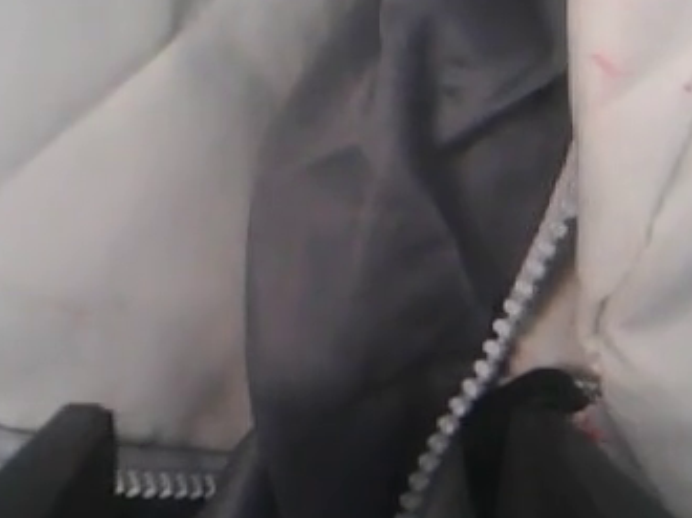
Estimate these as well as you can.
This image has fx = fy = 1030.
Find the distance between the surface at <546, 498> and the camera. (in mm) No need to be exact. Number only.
103

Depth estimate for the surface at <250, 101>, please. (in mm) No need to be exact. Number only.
178

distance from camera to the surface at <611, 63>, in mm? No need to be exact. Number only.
126

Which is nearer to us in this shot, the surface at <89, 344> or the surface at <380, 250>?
surface at <380, 250>

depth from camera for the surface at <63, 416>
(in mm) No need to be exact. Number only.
110

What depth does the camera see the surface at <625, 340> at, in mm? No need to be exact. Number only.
132

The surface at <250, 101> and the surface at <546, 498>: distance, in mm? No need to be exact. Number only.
97

